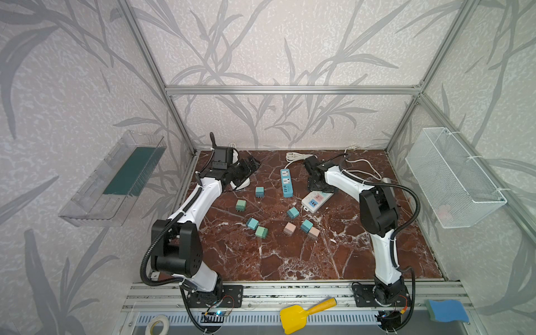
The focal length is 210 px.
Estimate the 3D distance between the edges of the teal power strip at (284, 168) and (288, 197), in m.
0.167
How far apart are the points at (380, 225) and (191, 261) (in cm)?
48.5
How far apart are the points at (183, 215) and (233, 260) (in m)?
0.454
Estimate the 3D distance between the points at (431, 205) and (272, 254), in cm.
65.3
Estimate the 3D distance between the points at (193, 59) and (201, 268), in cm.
82.2
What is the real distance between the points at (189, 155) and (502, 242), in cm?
144.1
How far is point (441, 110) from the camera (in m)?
0.883
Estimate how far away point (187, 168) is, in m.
1.229
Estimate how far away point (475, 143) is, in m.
0.729
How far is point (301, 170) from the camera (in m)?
1.149
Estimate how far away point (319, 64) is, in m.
0.905
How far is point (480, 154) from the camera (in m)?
0.707
